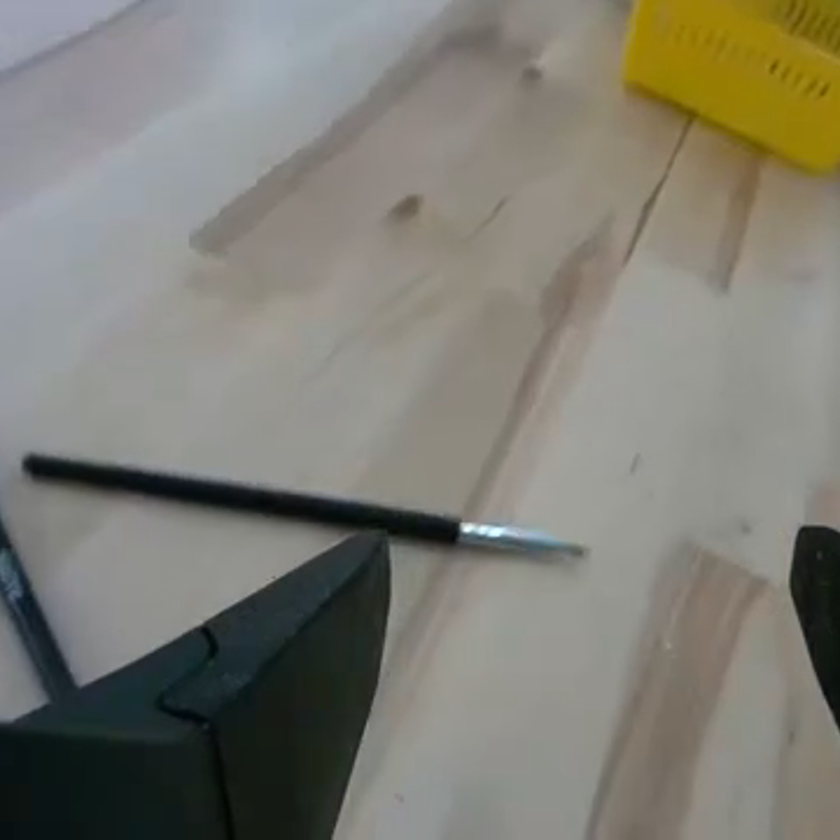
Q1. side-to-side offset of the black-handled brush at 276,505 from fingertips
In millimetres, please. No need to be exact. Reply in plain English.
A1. In the left-right direction, the black-handled brush at 276,505 is displaced from the claw by 71 mm to the left.

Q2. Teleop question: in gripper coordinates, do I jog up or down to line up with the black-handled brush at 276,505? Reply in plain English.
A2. For pointing at the black-handled brush at 276,505, the required vertical shift in the tool frame is down.

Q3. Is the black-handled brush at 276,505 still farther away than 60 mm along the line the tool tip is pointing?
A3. yep

